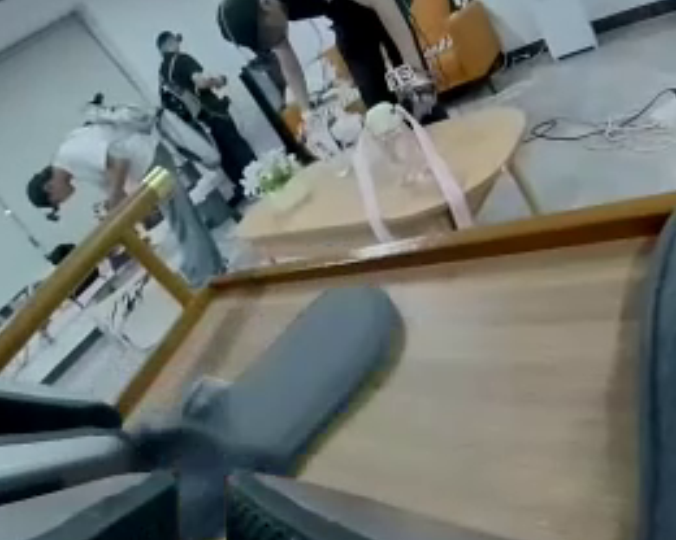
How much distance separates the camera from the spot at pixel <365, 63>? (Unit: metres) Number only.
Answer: 1.58
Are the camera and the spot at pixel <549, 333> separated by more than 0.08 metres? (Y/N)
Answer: Y
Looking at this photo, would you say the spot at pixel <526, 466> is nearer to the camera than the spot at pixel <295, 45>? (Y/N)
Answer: Y
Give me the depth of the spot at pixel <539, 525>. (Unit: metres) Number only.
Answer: 0.13
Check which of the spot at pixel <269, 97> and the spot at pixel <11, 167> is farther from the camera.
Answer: spot at pixel <269, 97>
